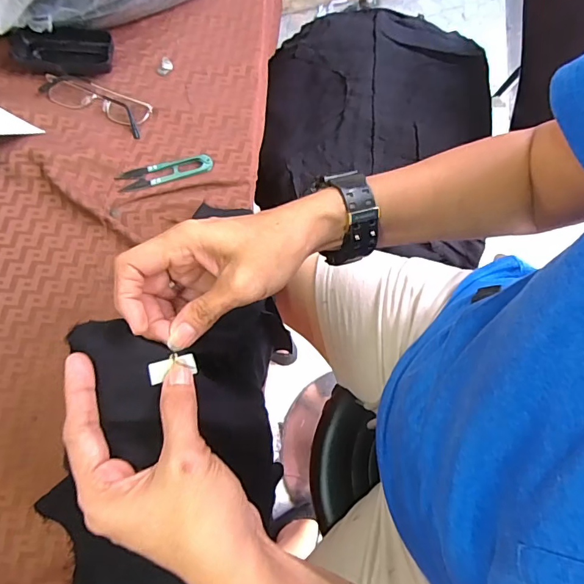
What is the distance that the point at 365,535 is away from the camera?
1.536ft

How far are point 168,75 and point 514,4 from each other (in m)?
1.479

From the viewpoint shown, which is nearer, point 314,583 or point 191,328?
point 314,583

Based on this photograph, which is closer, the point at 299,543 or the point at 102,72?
the point at 102,72

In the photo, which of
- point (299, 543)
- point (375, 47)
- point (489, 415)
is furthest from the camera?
point (299, 543)

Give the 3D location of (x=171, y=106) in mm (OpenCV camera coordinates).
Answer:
(-140, -216, 492)

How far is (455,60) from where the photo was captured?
0.644 meters

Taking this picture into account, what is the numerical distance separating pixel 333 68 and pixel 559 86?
44.4 centimetres

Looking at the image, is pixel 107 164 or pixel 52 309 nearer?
pixel 52 309

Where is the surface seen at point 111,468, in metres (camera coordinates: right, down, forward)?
(-0.099, 0.096, 0.237)

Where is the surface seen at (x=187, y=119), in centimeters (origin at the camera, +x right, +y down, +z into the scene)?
(-12.1, -19.9, 48.9)

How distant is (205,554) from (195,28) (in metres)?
0.565

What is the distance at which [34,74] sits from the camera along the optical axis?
0.496 m

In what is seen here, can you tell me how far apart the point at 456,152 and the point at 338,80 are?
1.194ft

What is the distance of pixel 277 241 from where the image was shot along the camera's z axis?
0.275 m

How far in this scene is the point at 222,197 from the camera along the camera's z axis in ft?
1.508

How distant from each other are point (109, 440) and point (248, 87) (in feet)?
1.379

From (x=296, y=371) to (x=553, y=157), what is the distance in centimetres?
82.4

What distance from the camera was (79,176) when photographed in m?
0.447

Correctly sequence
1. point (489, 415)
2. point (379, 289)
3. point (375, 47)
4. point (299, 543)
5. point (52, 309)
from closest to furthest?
point (489, 415) < point (52, 309) < point (379, 289) < point (375, 47) < point (299, 543)

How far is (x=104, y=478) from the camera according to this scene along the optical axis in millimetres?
231

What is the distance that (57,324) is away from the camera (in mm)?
408

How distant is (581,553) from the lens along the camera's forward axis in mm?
211
